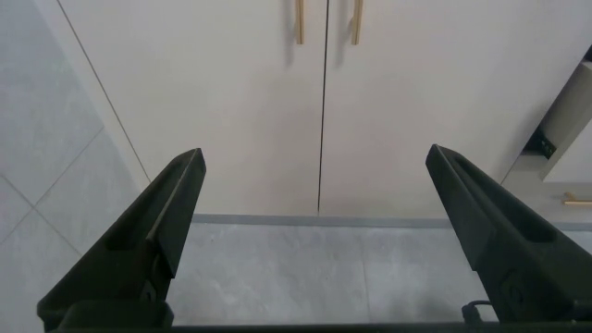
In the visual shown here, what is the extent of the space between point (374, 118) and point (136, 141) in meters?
0.448

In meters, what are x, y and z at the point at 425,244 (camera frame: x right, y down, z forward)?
(0.329, 0.189, 0.772)

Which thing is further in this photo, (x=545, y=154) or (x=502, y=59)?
(x=545, y=154)

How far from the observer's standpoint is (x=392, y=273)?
2.366 ft

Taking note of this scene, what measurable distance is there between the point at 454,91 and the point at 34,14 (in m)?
0.627

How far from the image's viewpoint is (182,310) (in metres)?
0.670

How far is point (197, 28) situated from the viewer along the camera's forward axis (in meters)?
0.432

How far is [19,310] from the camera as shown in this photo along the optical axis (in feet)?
1.376

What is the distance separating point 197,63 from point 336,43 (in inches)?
8.40

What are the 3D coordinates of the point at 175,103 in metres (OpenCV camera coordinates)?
(-0.208, -0.115, 0.522)

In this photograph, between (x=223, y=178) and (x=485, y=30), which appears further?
(x=223, y=178)

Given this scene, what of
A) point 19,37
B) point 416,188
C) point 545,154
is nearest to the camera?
point 19,37

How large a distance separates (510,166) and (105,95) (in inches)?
29.87

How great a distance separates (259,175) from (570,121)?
1.778ft

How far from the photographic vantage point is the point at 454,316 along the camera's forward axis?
66.0 centimetres

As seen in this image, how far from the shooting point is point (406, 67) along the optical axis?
0.461 metres

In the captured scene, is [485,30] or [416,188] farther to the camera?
[416,188]

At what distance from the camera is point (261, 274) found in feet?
2.390

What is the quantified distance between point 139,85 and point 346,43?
34.0 cm

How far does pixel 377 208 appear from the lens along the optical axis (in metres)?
0.705

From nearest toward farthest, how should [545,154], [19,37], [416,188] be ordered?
[19,37], [545,154], [416,188]

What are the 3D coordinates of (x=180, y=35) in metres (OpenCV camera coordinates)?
(-0.168, -0.196, 0.441)

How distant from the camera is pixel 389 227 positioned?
0.805 metres
